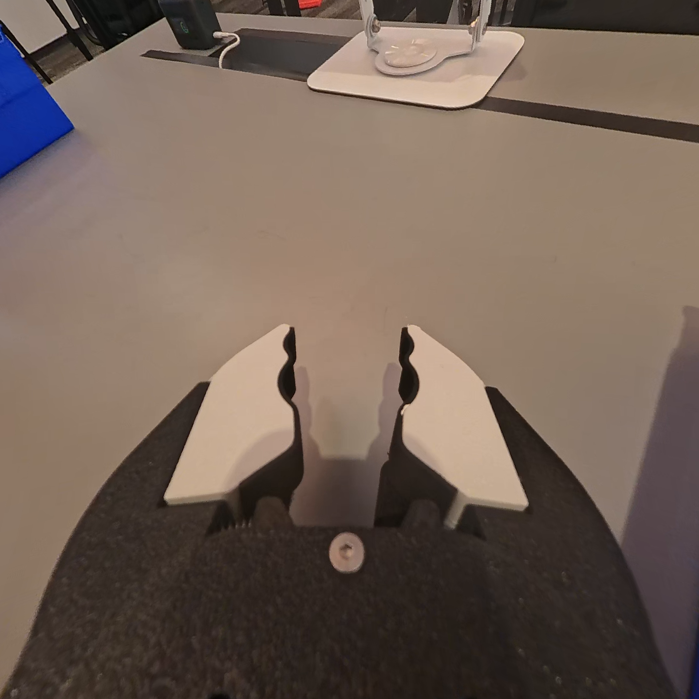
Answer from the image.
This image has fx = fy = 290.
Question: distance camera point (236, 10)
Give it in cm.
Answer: I'd estimate 293.8 cm.

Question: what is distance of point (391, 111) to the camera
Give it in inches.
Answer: Somewhere near 12.6 in.

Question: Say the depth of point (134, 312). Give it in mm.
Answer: I'd estimate 243 mm.

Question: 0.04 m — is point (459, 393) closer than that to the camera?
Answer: No

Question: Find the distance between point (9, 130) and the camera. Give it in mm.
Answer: 374 mm or so.

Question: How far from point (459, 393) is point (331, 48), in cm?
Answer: The distance is about 55.5 cm.

